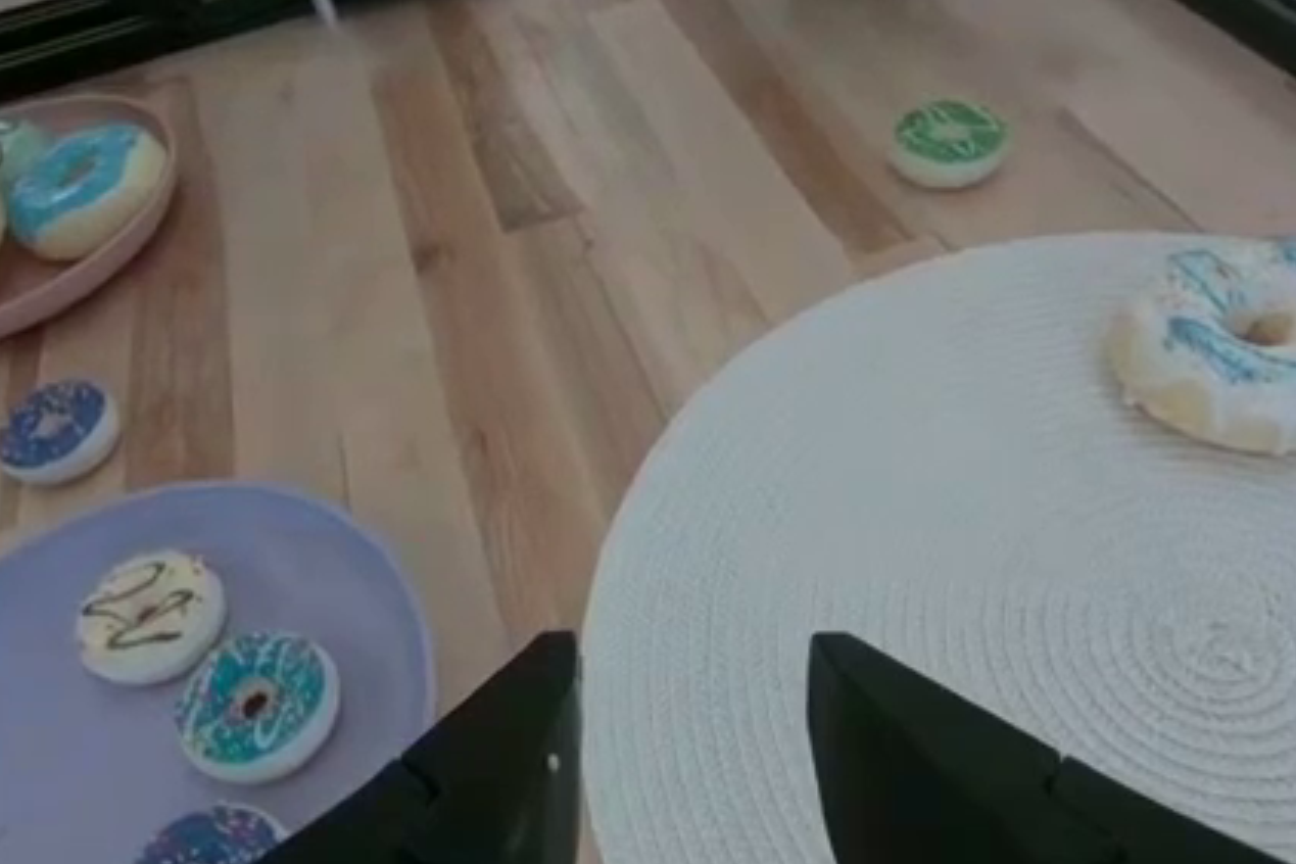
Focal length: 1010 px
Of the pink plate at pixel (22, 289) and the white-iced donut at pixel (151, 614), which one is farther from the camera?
the pink plate

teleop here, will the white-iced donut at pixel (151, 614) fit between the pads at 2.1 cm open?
no

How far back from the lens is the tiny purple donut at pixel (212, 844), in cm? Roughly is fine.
roughly 28 cm

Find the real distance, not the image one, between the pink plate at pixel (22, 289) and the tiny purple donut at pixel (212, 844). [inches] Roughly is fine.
roughly 13 in

